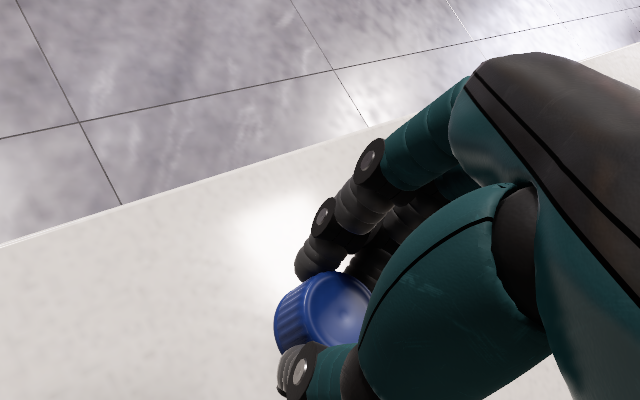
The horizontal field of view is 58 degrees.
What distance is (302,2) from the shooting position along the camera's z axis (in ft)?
6.077

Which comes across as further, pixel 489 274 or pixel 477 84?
pixel 477 84

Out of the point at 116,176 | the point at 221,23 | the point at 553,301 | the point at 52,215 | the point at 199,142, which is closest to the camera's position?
the point at 553,301

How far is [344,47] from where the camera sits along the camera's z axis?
1.860 m

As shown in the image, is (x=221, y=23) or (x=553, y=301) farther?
(x=221, y=23)

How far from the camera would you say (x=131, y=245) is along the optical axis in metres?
0.239

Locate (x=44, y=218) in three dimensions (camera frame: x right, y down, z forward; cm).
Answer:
(-54.0, 3.6, 113.7)

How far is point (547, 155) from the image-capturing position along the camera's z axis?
0.087 m

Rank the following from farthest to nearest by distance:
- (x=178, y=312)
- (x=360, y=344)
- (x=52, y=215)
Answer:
(x=52, y=215) > (x=178, y=312) > (x=360, y=344)

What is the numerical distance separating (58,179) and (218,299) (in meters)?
1.062

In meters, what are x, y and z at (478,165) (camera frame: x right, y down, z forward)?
(0.031, -0.007, 0.114)

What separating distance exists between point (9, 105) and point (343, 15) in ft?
3.637

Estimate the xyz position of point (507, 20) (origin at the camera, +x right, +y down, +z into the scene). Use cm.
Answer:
(81.6, -78.1, 252.7)

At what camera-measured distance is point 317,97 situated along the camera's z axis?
1691 mm

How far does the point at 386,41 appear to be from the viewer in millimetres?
1993

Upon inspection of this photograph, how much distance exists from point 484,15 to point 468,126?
2531mm

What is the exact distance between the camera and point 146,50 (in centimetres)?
144.8

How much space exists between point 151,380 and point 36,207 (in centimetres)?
104.4

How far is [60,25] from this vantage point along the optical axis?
1.353 meters

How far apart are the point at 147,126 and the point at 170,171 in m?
0.123

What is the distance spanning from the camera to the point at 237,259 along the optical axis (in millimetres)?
261

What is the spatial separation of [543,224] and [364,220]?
9.9 centimetres

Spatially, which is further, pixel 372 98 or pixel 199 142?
pixel 372 98
